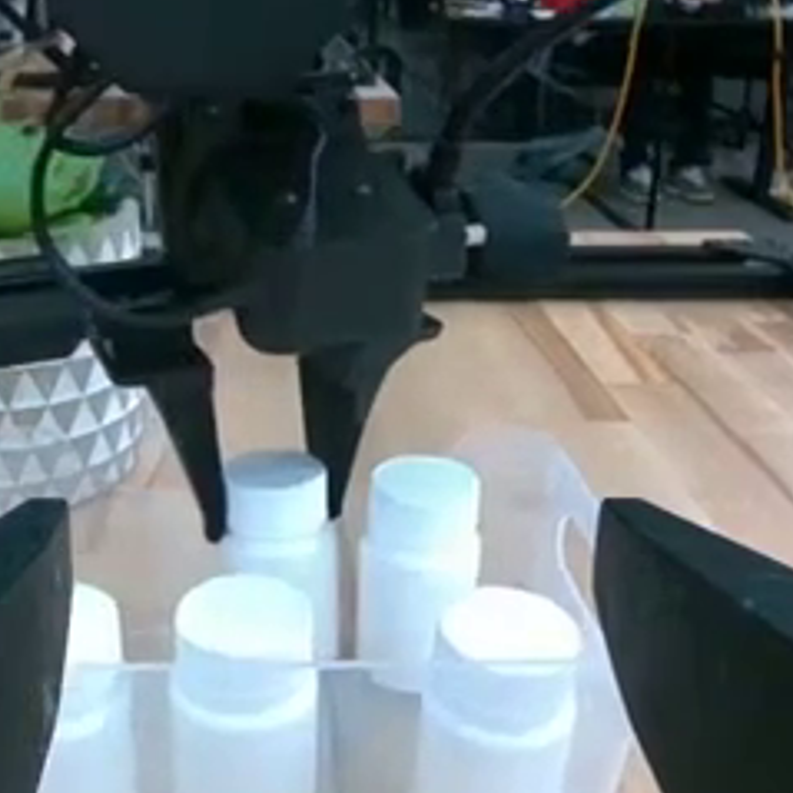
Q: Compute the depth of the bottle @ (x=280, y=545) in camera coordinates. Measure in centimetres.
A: ~34.8cm
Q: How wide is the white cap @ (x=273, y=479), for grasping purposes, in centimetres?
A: ~3.2cm
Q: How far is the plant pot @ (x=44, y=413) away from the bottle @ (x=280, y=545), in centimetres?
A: ~15.3cm
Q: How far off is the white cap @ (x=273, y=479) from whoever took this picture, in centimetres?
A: ~35.0cm
